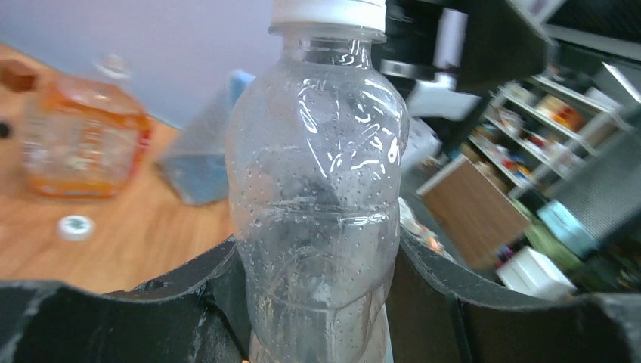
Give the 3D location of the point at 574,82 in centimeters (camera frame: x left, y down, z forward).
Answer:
(-285.7, -117.1, 371.3)

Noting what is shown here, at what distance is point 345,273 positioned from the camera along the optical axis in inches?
3.64

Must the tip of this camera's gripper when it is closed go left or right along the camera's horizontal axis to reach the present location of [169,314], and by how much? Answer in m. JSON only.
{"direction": "left", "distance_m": 0.025}

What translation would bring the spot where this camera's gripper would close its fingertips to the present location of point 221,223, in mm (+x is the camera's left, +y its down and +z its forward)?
(169, 46, 383)

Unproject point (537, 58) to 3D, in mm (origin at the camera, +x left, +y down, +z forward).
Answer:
(-91, -54, 140)

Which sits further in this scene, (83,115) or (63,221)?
(63,221)

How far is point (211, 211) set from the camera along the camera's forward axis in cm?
53.9

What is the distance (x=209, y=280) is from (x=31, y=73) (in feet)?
2.053

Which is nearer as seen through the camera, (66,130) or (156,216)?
(66,130)

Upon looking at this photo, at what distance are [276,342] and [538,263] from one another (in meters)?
3.303

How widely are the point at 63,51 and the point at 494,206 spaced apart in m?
3.198

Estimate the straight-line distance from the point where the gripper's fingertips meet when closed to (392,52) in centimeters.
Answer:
12.8

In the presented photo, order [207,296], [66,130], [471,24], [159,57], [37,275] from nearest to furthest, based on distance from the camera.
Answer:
[207,296], [471,24], [37,275], [66,130], [159,57]

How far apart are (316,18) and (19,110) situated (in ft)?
1.918

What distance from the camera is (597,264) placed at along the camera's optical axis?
9.647 ft

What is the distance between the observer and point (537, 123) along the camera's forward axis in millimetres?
3888

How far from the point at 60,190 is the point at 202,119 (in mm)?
203

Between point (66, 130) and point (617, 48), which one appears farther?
point (617, 48)

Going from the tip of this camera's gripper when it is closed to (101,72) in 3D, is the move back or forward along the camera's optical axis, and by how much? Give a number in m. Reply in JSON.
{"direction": "forward", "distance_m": 0.189}

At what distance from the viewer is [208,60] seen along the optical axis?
2.167 feet

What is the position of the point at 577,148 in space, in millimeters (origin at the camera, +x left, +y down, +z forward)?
(-2728, -393, 3516)

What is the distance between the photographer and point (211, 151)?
1.639 ft

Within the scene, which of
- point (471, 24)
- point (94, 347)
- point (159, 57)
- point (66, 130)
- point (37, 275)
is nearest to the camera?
point (94, 347)

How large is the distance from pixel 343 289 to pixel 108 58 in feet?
1.238

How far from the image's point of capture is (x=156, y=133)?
2.001 ft

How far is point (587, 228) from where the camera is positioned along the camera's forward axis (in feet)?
10.618

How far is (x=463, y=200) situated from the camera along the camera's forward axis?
3.292m
